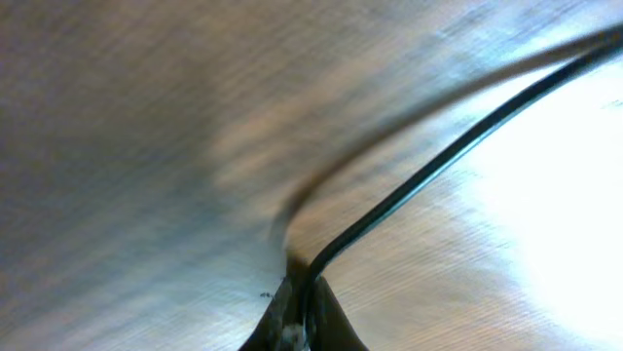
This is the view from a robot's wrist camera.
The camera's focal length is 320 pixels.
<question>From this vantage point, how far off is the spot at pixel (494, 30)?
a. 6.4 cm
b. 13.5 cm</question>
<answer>a.</answer>
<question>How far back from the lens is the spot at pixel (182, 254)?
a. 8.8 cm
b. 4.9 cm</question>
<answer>a.</answer>
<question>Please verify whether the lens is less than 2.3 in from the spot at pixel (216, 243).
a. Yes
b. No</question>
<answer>b.</answer>
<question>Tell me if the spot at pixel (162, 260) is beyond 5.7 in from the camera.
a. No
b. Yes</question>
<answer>a.</answer>
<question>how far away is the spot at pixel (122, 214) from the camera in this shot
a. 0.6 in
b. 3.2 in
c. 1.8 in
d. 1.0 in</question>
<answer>b.</answer>
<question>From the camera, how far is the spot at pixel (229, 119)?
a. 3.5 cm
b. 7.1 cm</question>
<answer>b.</answer>
